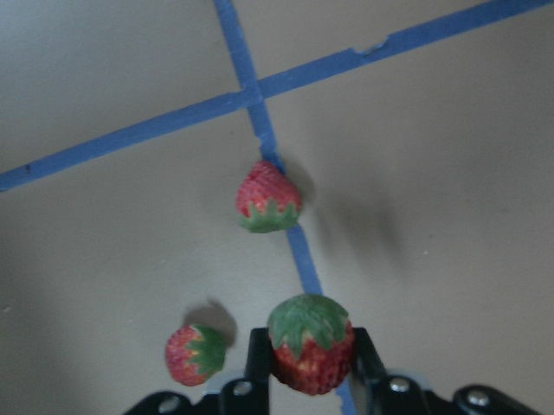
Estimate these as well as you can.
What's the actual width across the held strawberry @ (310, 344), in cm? Approximately 3 cm
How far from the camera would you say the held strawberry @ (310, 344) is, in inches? Approximately 5 in
